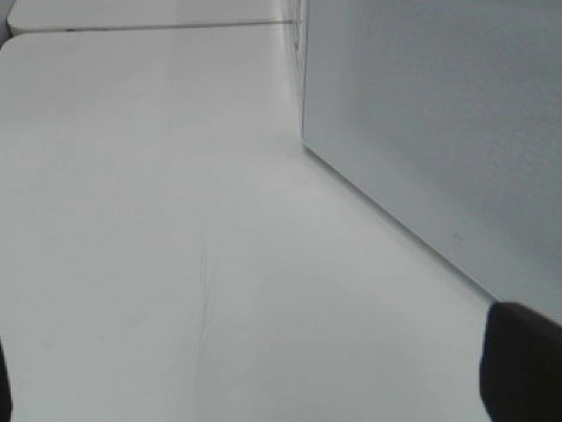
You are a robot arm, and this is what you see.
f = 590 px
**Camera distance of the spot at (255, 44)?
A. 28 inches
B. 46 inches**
A. 28 inches

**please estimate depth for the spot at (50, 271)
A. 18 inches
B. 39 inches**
A. 18 inches

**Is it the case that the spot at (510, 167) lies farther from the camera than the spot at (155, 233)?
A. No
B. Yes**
A. No

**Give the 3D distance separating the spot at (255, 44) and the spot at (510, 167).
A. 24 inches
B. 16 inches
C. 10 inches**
B. 16 inches

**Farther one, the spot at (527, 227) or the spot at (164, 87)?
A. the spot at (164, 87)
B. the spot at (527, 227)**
A. the spot at (164, 87)

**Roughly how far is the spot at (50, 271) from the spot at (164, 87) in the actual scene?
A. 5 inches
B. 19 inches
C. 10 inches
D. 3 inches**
C. 10 inches

